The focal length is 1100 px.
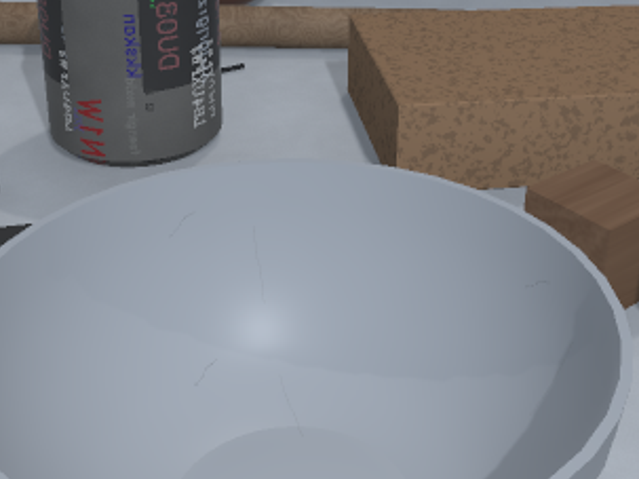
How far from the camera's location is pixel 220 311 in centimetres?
36.8

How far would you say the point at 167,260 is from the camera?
36.1 centimetres

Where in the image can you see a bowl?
(283, 399)

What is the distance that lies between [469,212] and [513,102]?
5.80 inches

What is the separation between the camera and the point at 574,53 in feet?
1.742

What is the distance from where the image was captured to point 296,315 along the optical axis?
0.372 metres

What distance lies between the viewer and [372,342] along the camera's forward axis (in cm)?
36.6

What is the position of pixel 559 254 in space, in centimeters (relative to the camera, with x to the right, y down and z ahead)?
(7.1, 0.4, 32.0)

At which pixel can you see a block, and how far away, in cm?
(610, 224), 39.3 cm

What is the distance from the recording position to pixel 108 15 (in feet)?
1.555

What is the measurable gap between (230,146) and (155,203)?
0.188 meters

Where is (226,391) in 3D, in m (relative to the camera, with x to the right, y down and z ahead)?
(-0.030, 0.048, 0.361)

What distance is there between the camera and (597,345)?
299 mm

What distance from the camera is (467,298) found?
353mm

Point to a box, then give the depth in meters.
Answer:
[543, 93], 0.486 meters
